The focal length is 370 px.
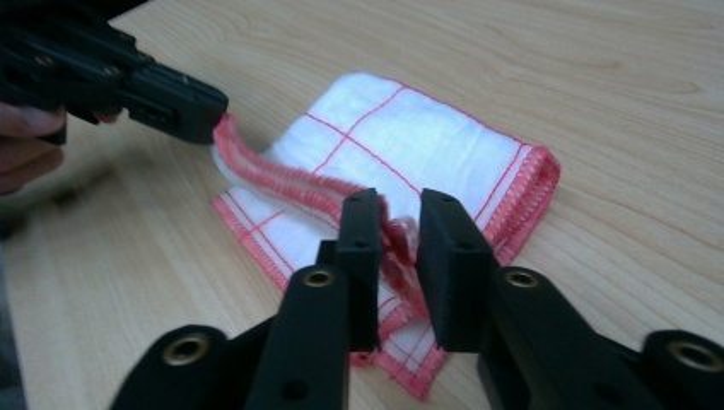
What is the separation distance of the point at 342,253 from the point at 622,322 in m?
0.13

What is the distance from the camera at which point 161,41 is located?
0.38m

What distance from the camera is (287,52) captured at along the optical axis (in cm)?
31.3

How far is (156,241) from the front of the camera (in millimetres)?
210

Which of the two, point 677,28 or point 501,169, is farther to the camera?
point 677,28

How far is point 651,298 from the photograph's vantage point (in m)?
0.14

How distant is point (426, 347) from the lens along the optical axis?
148 millimetres

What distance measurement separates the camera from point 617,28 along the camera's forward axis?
0.25m

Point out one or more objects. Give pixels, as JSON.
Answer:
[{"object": "bunched hem", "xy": [398, 236]}]

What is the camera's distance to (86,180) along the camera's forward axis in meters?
0.26

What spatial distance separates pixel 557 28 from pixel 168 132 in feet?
0.86

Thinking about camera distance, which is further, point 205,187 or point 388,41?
point 388,41

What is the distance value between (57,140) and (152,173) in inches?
2.54

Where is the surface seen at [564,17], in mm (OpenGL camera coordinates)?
(147, 136, -265)

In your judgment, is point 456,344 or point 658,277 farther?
point 658,277

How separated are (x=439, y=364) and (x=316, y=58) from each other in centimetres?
24.6

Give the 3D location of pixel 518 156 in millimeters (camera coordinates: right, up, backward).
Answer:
(66, 21, -155)

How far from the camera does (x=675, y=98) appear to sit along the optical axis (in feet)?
0.66
